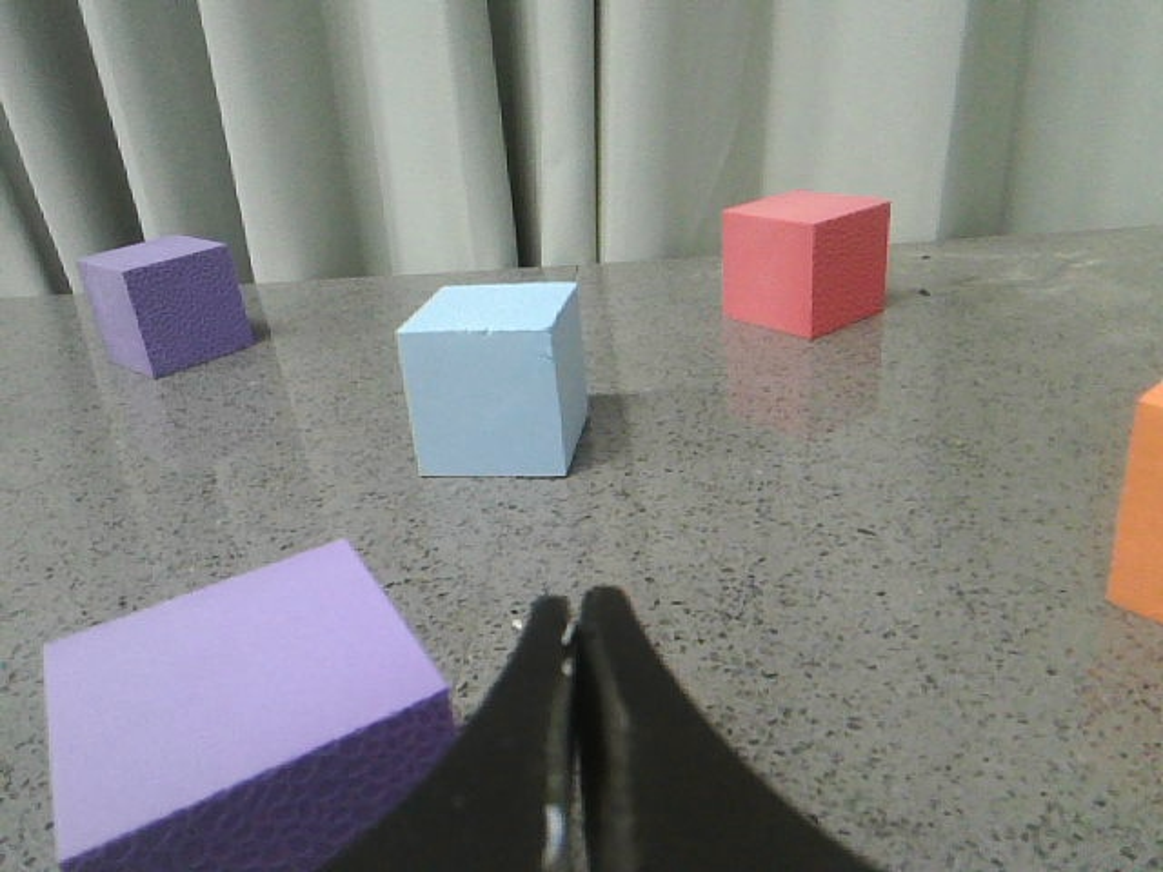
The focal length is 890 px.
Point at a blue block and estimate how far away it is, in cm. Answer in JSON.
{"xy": [493, 378], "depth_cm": 33.3}
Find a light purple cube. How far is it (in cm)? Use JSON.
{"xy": [237, 700], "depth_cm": 15.5}
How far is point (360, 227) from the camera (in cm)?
67.7
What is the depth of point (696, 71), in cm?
59.4
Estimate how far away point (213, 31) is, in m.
0.58
